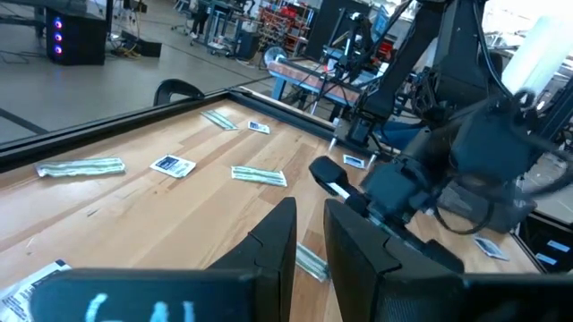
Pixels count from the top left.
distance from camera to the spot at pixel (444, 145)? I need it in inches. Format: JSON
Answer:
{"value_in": 10.7}
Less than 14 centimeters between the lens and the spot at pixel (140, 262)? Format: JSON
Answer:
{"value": false}
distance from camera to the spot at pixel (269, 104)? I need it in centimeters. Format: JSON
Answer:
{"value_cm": 83.8}
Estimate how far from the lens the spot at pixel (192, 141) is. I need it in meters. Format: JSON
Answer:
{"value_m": 0.507}
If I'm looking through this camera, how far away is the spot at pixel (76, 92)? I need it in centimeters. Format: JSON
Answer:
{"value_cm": 277.4}
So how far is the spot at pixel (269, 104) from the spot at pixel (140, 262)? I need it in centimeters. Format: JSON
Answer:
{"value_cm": 63.4}
